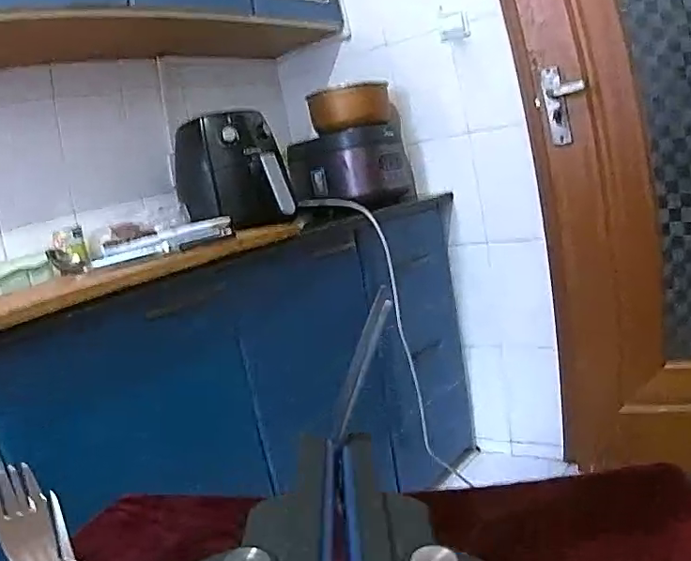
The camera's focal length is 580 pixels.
How far into the scene is the surface at x=217, y=456, counting from the camera, in centimeters?
Answer: 95 centimetres
Tell me the distance from the viewpoint to the surface at x=366, y=136. Measure in centimeters.
Answer: 143 centimetres
Estimate the camera's range to the surface at x=528, y=444. Measure in centimeters.
Answer: 159 centimetres
Could you estimate how far the surface at x=136, y=53 is from the camera, in centimeters?
Answer: 136 centimetres
What's the straight distance from the surface at x=65, y=441 over to the surface at x=136, y=53, in centimeters?
Answer: 105 centimetres
Which of these is closer to the viewer: the surface at x=65, y=441 or the surface at x=646, y=239?
Answer: The surface at x=65, y=441
